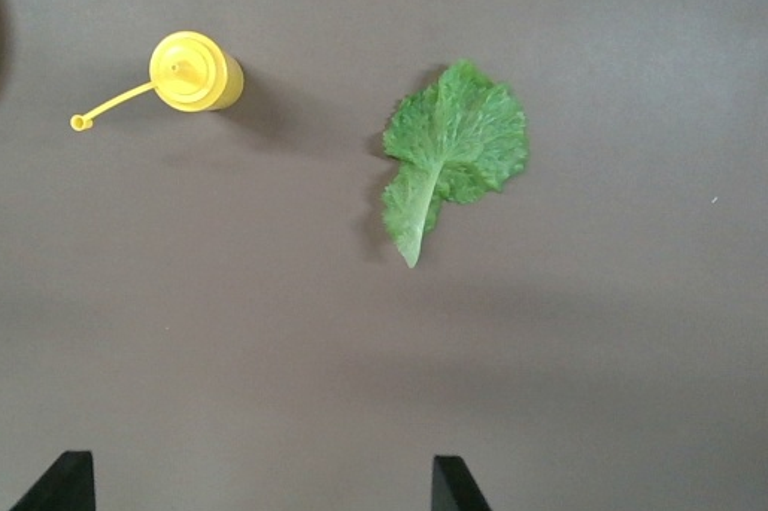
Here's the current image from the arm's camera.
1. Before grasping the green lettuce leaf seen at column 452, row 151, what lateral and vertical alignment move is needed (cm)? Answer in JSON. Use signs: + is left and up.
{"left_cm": -13.7, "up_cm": 11.3}
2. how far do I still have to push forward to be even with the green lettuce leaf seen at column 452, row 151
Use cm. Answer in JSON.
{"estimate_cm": 33.6}
